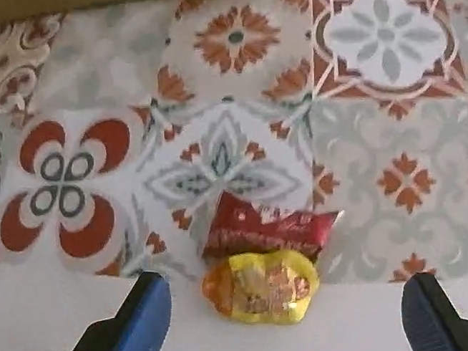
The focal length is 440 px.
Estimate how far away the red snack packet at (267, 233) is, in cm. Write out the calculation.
Actual size ≈ 5.0 cm
Edge pixels: (210, 224), (325, 244)
Size in pixels = sqrt((325 - 210)^2 + (244 - 224)^2) = 117 px
Distance from the camera = focal length * actual size / size in pixels = 440 * 5.0 / 117 = 18.8 cm
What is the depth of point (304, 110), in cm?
23.1
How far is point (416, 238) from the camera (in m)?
0.194
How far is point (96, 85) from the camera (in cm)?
25.2
